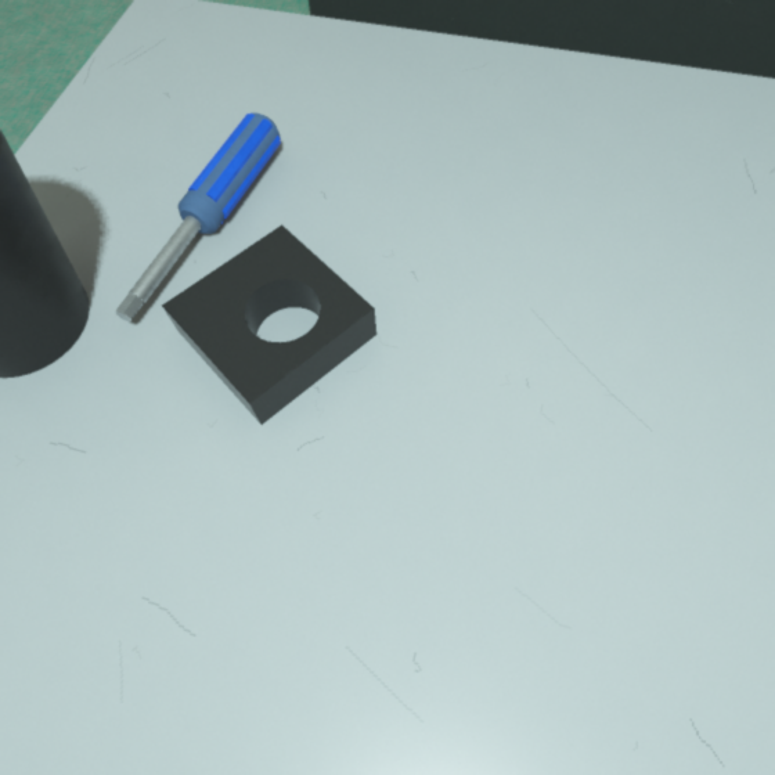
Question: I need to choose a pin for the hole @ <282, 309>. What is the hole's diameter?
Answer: 3 centimetres

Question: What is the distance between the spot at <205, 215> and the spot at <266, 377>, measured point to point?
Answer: 9 centimetres

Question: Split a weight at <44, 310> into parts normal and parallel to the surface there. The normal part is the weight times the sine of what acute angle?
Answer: 8°

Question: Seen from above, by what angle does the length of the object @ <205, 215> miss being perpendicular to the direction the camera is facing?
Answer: 66°

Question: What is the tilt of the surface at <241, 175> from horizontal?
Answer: 67°

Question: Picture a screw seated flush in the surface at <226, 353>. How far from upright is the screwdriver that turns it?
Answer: 0°

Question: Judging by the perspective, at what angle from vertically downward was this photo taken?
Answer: 27°

